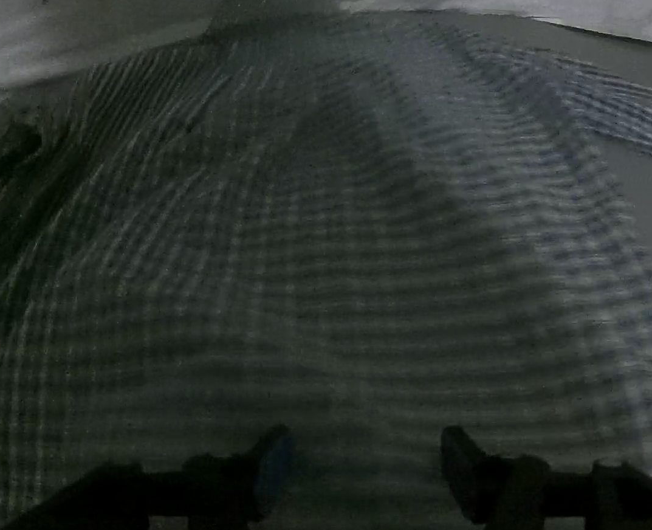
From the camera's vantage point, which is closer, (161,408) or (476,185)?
(161,408)

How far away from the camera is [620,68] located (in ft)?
1.439

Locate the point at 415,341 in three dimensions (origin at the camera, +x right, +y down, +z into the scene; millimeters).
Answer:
(44, 37, 218)

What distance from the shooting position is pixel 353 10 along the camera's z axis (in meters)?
0.584

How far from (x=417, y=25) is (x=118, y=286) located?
0.500m

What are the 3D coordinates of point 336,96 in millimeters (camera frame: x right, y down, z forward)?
(7, -155, 396)

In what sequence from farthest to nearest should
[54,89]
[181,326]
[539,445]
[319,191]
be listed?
[54,89] → [319,191] → [181,326] → [539,445]

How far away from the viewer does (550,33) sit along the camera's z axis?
519 millimetres

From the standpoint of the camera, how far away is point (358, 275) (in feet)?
0.827

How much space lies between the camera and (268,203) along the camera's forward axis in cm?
30.4

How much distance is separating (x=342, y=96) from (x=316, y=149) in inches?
3.52

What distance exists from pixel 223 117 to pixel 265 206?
14.6cm

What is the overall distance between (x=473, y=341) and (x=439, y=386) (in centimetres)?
3.0

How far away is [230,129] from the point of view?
37.8cm

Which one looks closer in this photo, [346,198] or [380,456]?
[380,456]

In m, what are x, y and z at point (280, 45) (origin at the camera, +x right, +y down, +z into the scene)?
(-0.062, -0.278, 0.523)

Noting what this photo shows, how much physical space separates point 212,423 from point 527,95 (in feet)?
1.258

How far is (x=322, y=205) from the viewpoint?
0.295 meters

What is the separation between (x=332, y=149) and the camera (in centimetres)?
33.8

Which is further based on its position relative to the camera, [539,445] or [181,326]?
[181,326]

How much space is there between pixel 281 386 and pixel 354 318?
0.054 meters

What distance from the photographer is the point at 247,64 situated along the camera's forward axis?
1.595 feet

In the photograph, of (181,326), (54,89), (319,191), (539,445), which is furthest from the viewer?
(54,89)
